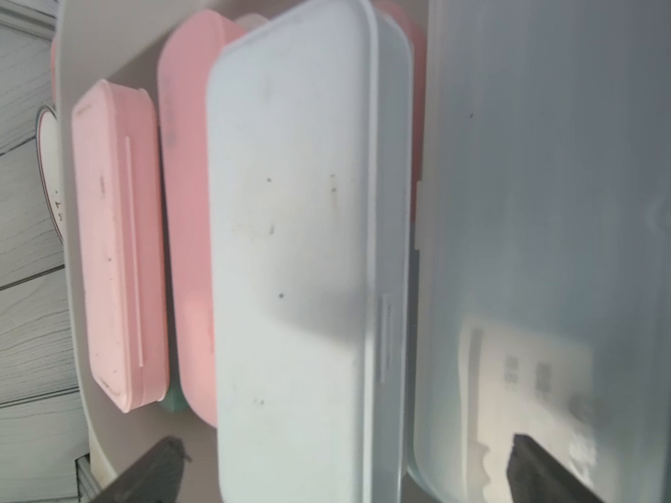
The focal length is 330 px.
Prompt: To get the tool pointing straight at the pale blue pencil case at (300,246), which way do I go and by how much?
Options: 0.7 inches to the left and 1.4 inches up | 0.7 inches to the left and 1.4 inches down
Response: 0.7 inches to the left and 1.4 inches up

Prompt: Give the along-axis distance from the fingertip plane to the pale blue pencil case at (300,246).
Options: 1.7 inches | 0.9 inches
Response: 1.7 inches

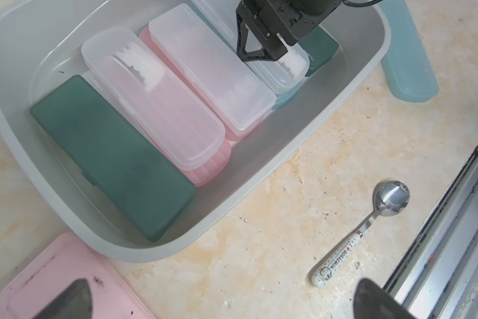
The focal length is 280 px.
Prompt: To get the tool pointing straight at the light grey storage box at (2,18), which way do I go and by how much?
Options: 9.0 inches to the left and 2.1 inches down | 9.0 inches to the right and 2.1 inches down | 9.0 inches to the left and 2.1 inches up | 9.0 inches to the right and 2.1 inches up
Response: 9.0 inches to the left and 2.1 inches up

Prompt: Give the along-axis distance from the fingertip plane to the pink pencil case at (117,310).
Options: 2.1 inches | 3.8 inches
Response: 3.8 inches

